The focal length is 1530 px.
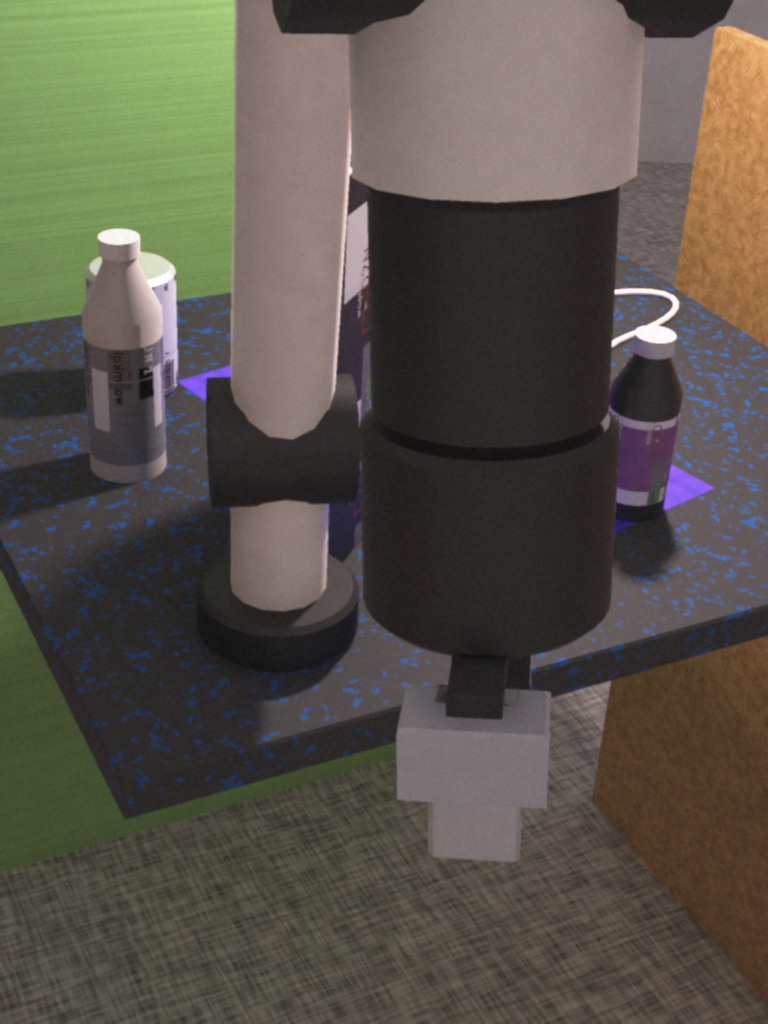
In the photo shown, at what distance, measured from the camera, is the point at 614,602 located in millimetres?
1075

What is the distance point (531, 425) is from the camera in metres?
0.335

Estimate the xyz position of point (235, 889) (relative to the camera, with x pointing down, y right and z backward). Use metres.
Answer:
(0.495, -0.195, -2.008)

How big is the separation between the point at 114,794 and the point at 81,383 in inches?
19.73

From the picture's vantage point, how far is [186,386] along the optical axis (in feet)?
4.344

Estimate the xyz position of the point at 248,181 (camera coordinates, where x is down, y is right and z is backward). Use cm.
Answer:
(-17.5, -7.2, -81.2)

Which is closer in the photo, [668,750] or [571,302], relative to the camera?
[571,302]

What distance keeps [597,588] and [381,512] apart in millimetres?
55

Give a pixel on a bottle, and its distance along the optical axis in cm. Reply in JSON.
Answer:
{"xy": [124, 365], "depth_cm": 112.9}

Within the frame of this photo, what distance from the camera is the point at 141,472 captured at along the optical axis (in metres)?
1.180

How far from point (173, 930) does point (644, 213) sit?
286.8cm

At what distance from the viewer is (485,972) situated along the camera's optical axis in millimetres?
1909

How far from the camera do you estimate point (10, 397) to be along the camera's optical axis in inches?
50.85

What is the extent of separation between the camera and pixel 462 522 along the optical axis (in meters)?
0.341

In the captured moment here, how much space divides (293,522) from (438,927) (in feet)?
3.779

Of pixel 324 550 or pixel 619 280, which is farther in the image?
pixel 619 280

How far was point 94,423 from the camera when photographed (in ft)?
3.819

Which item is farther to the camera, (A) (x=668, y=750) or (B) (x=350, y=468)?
(A) (x=668, y=750)
